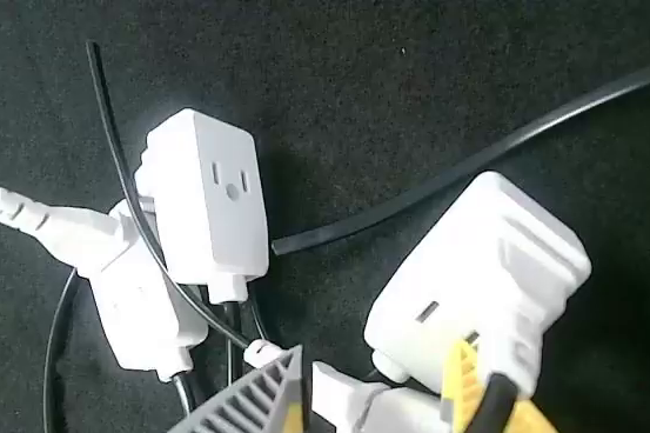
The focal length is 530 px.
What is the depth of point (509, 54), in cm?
15.6
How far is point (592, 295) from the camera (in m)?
0.135
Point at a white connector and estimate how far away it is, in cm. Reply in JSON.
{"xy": [198, 171], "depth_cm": 14.9}
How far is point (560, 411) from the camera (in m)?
0.134
